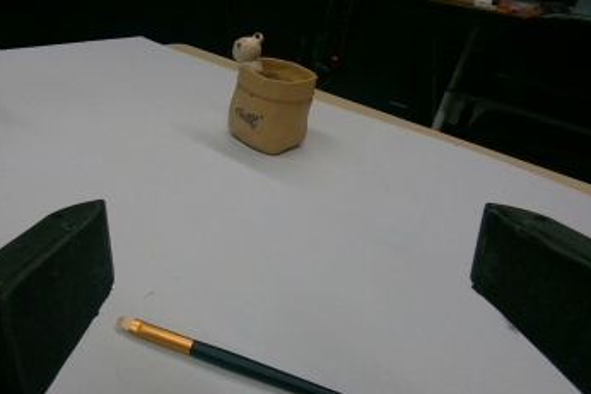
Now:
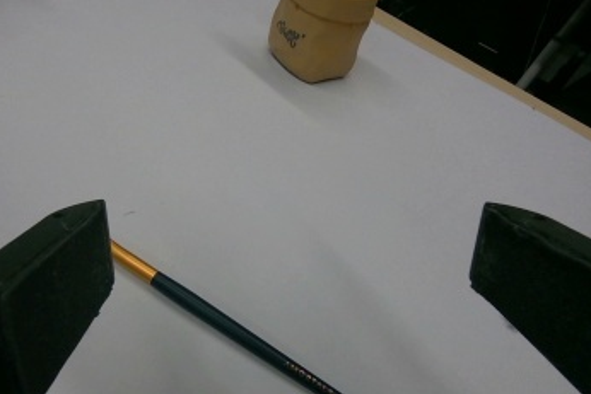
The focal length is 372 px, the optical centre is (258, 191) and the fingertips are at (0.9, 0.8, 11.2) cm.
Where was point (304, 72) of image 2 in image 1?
[267, 146]
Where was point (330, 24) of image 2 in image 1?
[282, 104]
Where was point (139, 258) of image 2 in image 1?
[173, 332]
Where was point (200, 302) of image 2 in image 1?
[242, 359]
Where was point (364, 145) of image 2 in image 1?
[334, 197]
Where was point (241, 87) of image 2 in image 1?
[216, 168]
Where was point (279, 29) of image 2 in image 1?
[238, 115]
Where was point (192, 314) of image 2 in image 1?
[237, 373]
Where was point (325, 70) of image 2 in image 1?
[284, 142]
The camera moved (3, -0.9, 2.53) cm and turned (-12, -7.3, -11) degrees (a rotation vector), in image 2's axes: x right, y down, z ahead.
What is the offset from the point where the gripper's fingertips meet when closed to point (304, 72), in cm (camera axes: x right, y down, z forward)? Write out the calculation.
Match in image 1: (267, 146)
Lens distortion: small
Without the rotation = (267, 146) rotated by (12, 7.3, 11) degrees = (333, 70)
Disparity in x = 333 - 304 = 29 px
Pixels from centre = 333 - 258 = 75 px
Depth = (focal length × move right - pixels from centre × move ahead) / disparity = (372 × 3 - 75 × 2.53) / 29 = (1116 - 189.75) / 29 = 926.25 / 29 = 31.9 cm
Right of the camera ≈ 4.1 cm
Down from the camera ≈ -10.3 cm
From the fingertips = (right, down, depth) - fingertips = (4.1, -10.3, 31.9) - (0.9, 0.8, 11.2) = (3.2, -11.1, 20.7) cm
Would the fingertips close on that exact spot? no
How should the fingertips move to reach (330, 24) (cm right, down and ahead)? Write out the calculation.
Match in image 1: (282, 104)
Lens distortion: small
Without the rotation = (282, 104) rotated by (12, 7.3, 11) degrees = (360, 26)
Disparity in x = 360 - 330 = 30 px
Pixels from centre = 360 - 258 = 102 px
Depth = (focal length × move right - pixels from centre × move ahead) / disparity = (372 × 3 - 102 × 2.53) / 30 = (1116 - 258.06) / 30 = 857.94 / 30 = 28.6 cm
Right of the camera = (x - centre x) × depth / focal length = (330 - 258) × 28.6 / 372 = 5.5 cm
Down from the camera = (y - centre y) × depth / focal length = (24 - 191) × 28.6 / 372 = -12.8 cm
From the fingertips = (right, down, depth) - fingertips = (5.5, -12.8, 28.6) - (0.9, 0.8, 11.2) = (4.6, -13.6, 17.4) cm
Would the fingertips close on that exact spot? no
